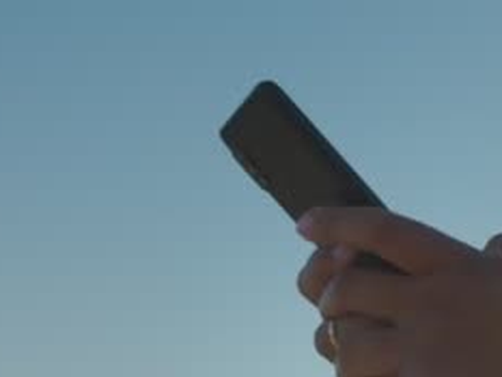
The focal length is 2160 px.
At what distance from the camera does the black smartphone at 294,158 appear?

Close to 95.3 centimetres.

